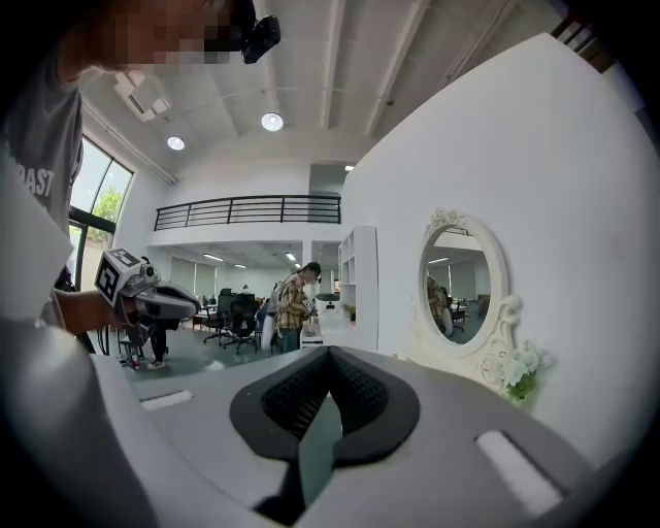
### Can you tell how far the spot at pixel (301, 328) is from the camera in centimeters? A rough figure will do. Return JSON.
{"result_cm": 175}

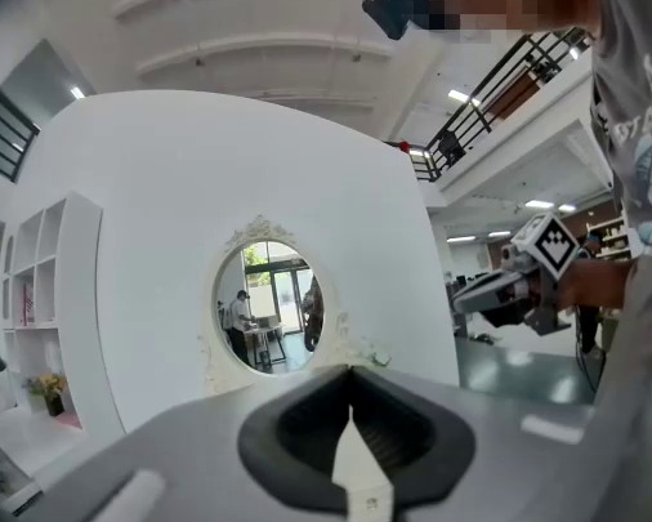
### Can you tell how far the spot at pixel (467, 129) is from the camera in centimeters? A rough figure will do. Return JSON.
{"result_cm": 239}

